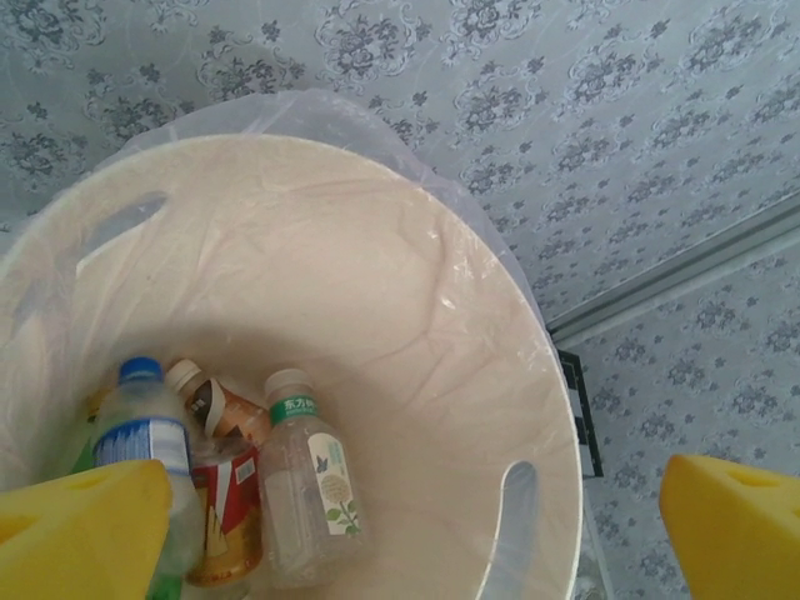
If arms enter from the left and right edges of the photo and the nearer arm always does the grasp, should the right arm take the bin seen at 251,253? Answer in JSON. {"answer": "no"}
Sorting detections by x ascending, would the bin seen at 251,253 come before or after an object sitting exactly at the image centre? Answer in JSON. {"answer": "before"}
